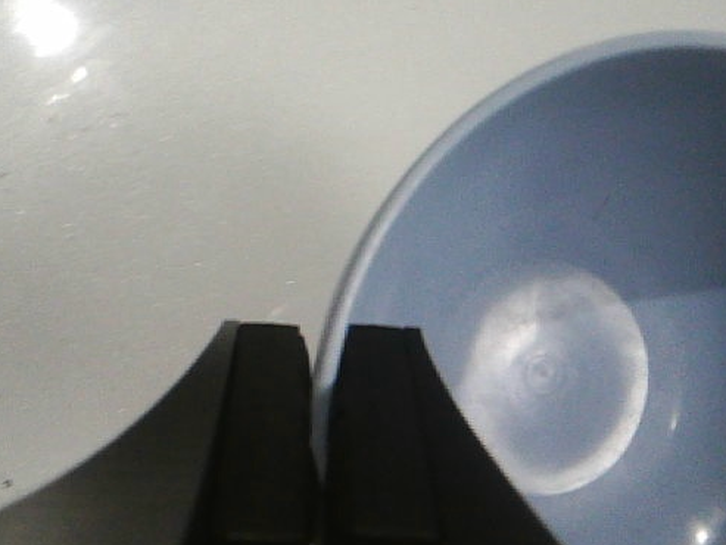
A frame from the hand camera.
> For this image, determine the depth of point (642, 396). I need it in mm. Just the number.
173
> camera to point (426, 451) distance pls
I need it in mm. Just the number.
86
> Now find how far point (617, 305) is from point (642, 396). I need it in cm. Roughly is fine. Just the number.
2
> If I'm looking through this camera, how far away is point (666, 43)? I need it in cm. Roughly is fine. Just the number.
13
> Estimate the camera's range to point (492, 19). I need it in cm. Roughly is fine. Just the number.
32
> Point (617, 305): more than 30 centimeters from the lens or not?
no
